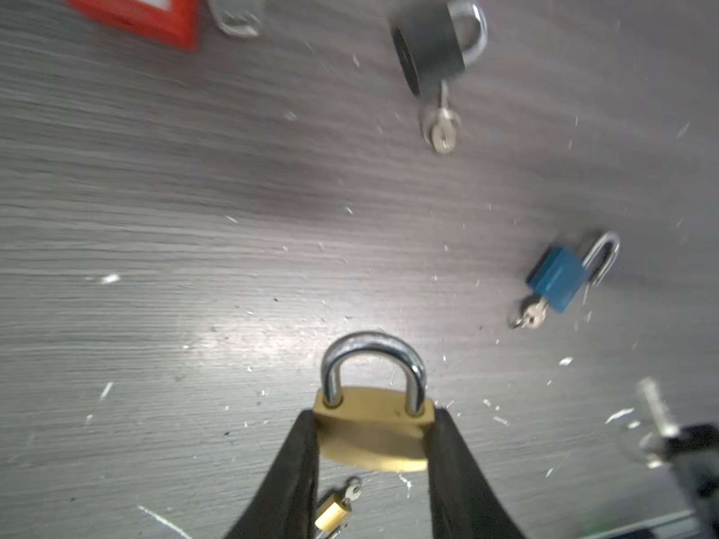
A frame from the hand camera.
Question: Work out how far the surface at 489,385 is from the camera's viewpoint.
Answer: About 23.7 centimeters.

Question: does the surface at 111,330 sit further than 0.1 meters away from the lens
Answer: Yes.

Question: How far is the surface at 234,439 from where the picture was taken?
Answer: About 19.3 centimeters.

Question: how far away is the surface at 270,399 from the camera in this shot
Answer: About 19.2 centimeters.

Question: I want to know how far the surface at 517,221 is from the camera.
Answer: About 20.2 centimeters.

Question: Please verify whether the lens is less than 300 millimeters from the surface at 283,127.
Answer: Yes.

